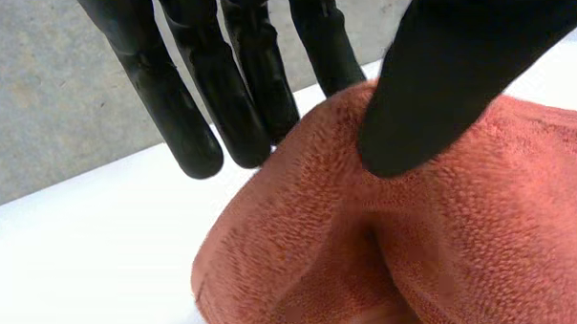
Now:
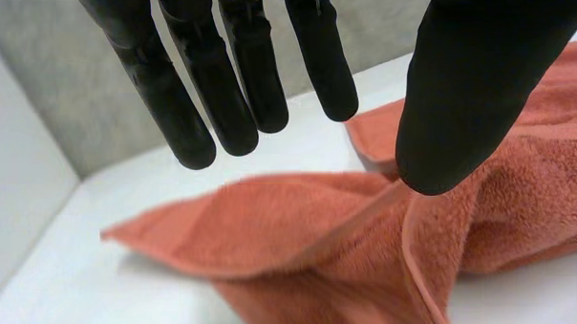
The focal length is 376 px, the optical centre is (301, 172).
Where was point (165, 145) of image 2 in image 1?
[18, 199]
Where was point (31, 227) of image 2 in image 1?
out of view
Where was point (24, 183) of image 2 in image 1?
out of view
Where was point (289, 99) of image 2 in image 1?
hidden
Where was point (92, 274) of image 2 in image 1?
out of view
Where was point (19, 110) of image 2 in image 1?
out of view
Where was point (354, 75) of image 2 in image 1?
hidden
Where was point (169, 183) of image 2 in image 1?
[11, 251]
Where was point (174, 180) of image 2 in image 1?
[18, 247]
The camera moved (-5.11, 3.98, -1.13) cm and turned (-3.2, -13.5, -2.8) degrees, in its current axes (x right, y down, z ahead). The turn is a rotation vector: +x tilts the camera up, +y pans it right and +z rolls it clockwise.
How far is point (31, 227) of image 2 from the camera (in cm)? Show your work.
In image 1: out of view, so can't triangulate
Depth: about 50.3 cm
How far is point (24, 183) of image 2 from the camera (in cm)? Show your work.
In image 1: out of view, so can't triangulate
Depth: about 53.4 cm
